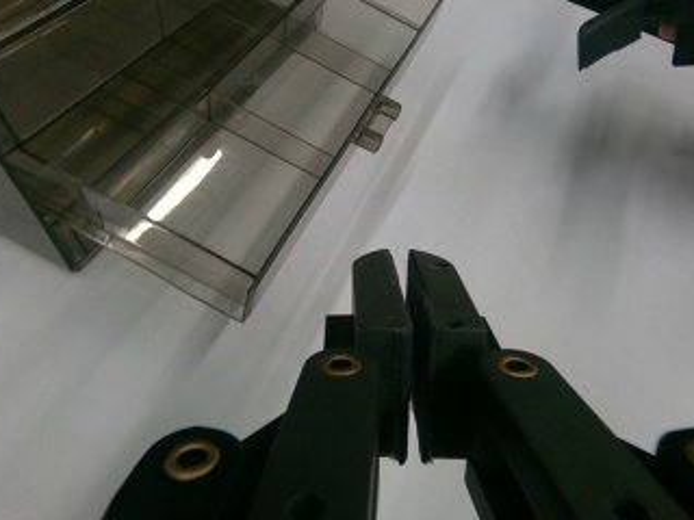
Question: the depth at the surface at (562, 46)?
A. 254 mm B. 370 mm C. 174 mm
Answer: B

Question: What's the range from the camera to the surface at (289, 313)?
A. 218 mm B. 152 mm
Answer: A

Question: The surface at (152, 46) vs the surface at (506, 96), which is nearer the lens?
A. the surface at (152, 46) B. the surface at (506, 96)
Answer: A

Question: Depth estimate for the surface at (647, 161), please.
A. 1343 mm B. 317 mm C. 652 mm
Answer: B

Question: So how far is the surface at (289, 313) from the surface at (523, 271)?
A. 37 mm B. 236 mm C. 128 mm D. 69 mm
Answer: C

